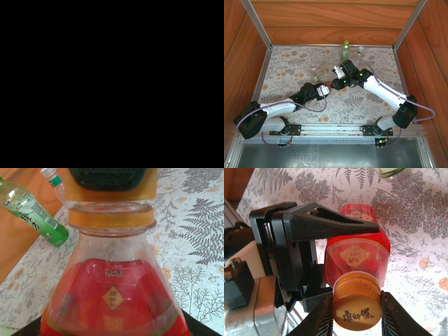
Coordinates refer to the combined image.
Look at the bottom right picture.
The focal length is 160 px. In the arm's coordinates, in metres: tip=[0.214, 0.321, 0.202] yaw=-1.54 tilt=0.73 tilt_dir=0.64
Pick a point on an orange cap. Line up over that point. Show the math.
Orange cap: at (355, 305)
Spot straight below the gripper: (355, 301)
Gap right in the picture ≈ 0.006 m
Gap up in the picture ≈ 0.000 m
Picture right, in the arm's axes = (cos(yaw), sin(yaw)) = (cos(-1.54), sin(-1.54)) = (0.031, -1.000)
Picture up, in the arm's axes = (-sin(yaw), cos(yaw)) = (1.000, 0.031)
Move = gap right * picture right + gap up * picture up = 0.006 * (0.031, -1.000) + 0.000 * (1.000, 0.031) = (0.000, -0.006) m
New position = tip + move = (0.214, 0.321) + (0.000, -0.006) = (0.214, 0.315) m
Length of the move = sqrt(0.000^2 + (-0.006)^2) = 0.006 m
Lined up to begin with (within 0.02 m)? 0.006 < 0.02, so yes
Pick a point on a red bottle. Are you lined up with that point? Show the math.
Red bottle: at (358, 245)
Spot straight below the gripper: (355, 301)
Gap right in the picture ≈ -0.007 m
Gap up in the picture ≈ 0.036 m
Picture right, in the arm's axes = (cos(yaw), sin(yaw)) = (cos(-1.54), sin(-1.54)) = (0.031, -1.000)
Picture up, in the arm's axes = (-sin(yaw), cos(yaw)) = (1.000, 0.031)
Move = gap right * picture right + gap up * picture up = -0.007 * (0.031, -1.000) + 0.036 * (1.000, 0.031) = (0.036, 0.008) m
New position = tip + move = (0.214, 0.321) + (0.036, 0.008) = (0.250, 0.329) m
Length of the move = sqrt(0.036^2 + 0.008^2) = 0.037 m
Lined up (within 0.02 m)? 0.037 >= 0.02, so no
